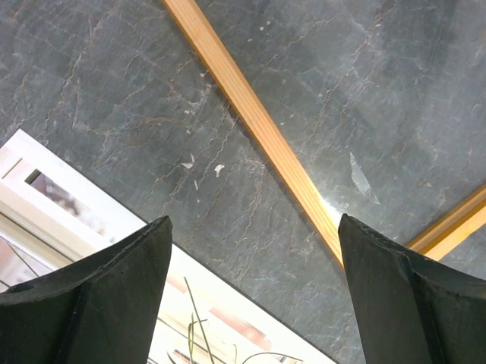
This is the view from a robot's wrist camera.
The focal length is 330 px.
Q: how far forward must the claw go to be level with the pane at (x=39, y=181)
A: 0.076 m.
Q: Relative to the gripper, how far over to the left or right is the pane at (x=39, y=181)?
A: Left: 0.163 m.
